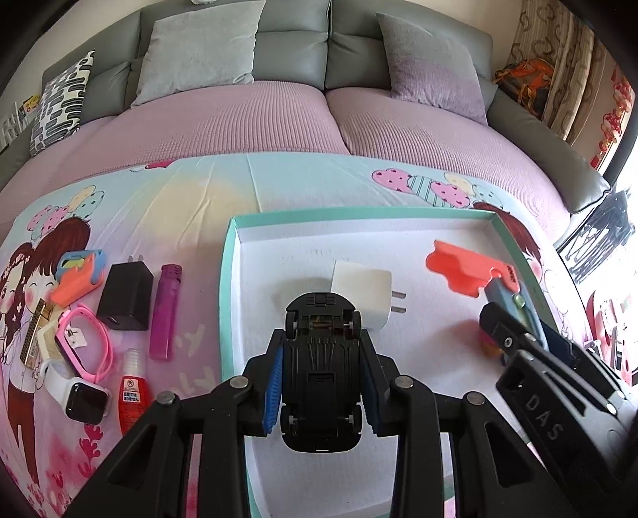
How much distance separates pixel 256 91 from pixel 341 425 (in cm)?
67.4

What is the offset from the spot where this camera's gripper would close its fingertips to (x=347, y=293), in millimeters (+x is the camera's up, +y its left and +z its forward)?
(22, -19, 26)

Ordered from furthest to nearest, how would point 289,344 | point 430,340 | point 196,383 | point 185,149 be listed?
1. point 185,149
2. point 430,340
3. point 196,383
4. point 289,344

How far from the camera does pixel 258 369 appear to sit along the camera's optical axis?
85 mm

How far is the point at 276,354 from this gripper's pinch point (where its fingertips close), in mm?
40

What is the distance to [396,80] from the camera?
53.5 cm

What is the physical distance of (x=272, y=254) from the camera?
0.202m

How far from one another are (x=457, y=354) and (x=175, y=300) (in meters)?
0.228

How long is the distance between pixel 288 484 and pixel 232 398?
0.101m

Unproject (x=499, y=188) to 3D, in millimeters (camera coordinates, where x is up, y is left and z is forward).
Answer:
(158, -331, 338)

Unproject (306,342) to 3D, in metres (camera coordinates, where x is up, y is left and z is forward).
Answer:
(-0.029, 0.005, 0.103)

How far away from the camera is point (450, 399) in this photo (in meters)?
0.071

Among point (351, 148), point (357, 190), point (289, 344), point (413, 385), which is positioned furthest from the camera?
point (351, 148)

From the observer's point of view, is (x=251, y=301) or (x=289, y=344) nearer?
(x=289, y=344)

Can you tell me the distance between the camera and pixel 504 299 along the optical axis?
12.1 centimetres

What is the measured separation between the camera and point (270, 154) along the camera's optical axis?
0.976 ft

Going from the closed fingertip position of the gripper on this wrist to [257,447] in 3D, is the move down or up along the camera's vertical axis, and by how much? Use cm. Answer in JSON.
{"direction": "down", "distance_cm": 7.4}

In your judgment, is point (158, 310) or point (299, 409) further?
point (158, 310)

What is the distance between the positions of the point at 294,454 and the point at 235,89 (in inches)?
28.53

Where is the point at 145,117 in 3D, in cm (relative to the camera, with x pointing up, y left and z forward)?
(38.4, 42.0, 39.3)

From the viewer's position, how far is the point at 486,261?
0.137 meters

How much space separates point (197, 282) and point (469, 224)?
284mm

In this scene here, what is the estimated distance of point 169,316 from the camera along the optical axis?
15.9 cm

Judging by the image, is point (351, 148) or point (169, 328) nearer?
point (169, 328)

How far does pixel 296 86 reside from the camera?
22.71 inches

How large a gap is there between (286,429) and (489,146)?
725 millimetres

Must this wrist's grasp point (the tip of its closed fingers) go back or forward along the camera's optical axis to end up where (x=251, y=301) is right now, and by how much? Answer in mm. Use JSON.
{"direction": "forward", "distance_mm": 47}
